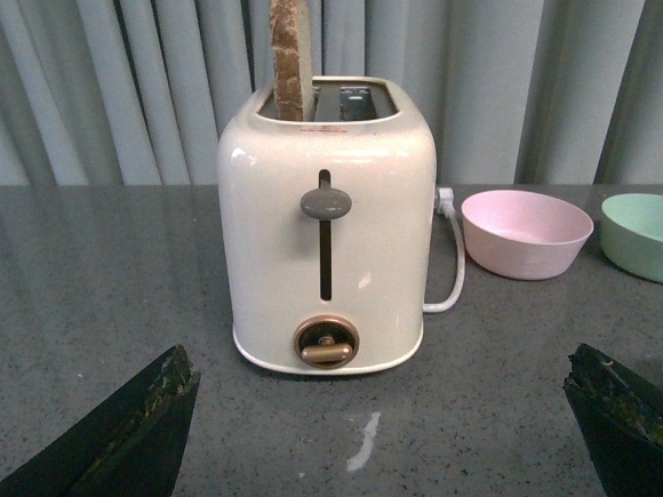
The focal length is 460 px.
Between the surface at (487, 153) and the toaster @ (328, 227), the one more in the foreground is the toaster @ (328, 227).
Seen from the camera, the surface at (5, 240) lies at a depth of 0.478 metres.
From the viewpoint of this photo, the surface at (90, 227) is 0.503 metres away.
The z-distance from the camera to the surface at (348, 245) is 0.242 metres.
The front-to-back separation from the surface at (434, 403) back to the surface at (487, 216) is 0.195 metres.
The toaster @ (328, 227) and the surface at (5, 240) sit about 0.422 metres from each other.
